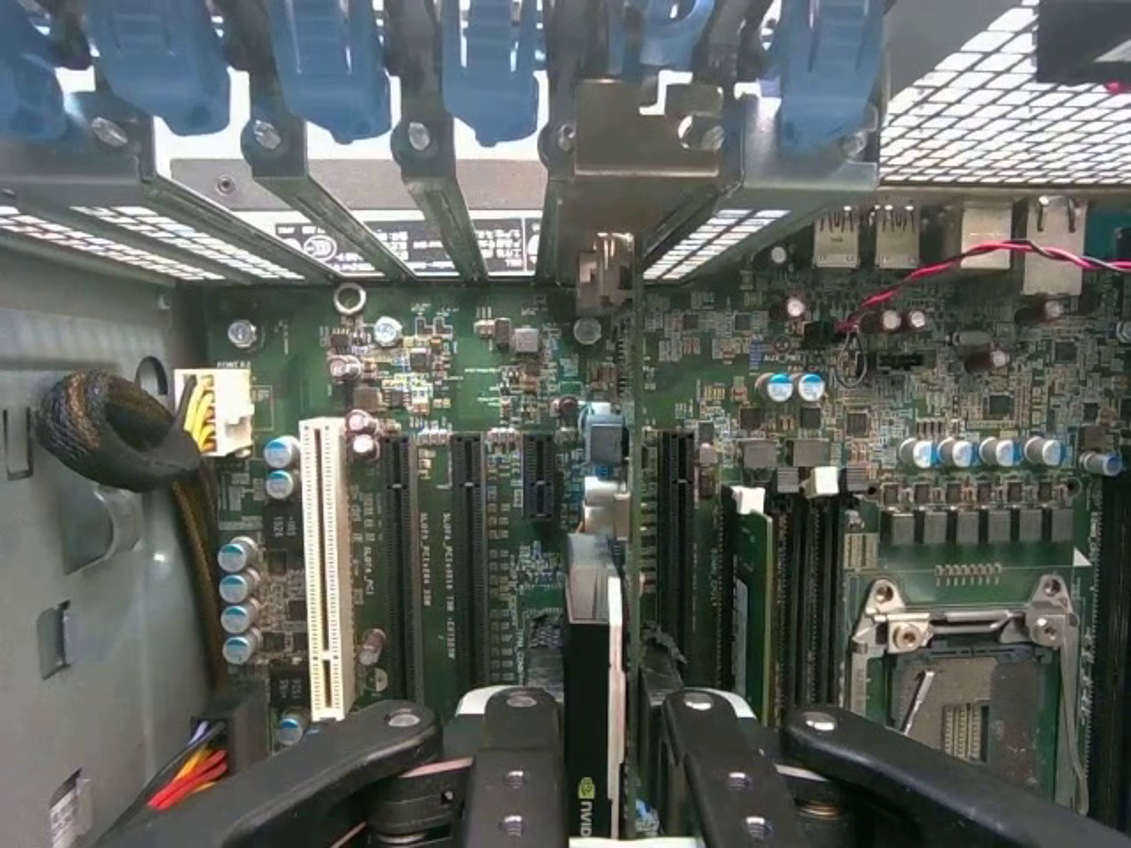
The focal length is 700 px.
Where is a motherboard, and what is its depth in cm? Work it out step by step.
Pixel: (850, 516)
Edges: (220, 471), (1103, 540)
Apparent size = sqrt((1103 - 220)^2 + (540 - 471)^2) = 886 px
True size: about 27.7 cm
Depth = focal length * true size / apparent size = 700 * 27.7 / 886 = 21.9 cm
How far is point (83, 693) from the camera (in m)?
0.156
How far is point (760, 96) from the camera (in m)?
0.096
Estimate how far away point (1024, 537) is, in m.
0.217
